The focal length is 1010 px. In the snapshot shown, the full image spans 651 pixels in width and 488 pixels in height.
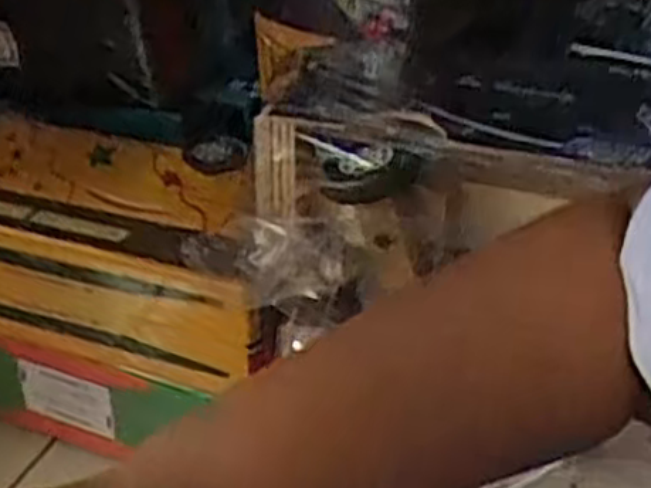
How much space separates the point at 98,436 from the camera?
0.759 metres

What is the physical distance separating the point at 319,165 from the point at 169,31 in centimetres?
32.3

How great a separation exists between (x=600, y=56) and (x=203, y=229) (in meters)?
0.273

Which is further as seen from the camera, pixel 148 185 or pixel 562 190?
pixel 148 185

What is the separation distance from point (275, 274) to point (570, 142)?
0.164 m

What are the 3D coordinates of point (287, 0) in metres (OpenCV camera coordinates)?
(-0.025, -0.160, 0.664)

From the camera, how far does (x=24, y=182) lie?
2.322ft

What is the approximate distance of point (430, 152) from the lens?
1.630 ft

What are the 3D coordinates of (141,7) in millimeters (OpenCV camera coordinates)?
(-142, -182, 774)

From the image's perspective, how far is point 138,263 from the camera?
2.099ft

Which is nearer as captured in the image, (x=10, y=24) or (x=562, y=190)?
(x=562, y=190)

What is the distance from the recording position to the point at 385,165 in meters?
0.495

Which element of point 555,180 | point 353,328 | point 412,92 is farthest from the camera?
point 412,92

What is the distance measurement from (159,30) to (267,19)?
0.133 m

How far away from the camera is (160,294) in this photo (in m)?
0.640

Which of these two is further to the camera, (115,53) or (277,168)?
(115,53)

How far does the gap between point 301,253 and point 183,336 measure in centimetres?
17.1

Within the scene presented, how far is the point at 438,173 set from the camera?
19.50 inches

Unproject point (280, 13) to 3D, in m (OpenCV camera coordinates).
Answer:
(-0.031, -0.156, 0.682)

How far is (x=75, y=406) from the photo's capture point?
0.752 metres

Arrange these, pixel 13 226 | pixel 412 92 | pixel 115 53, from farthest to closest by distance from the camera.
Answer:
1. pixel 115 53
2. pixel 13 226
3. pixel 412 92

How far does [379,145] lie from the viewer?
504 millimetres

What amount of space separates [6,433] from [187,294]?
0.272 meters
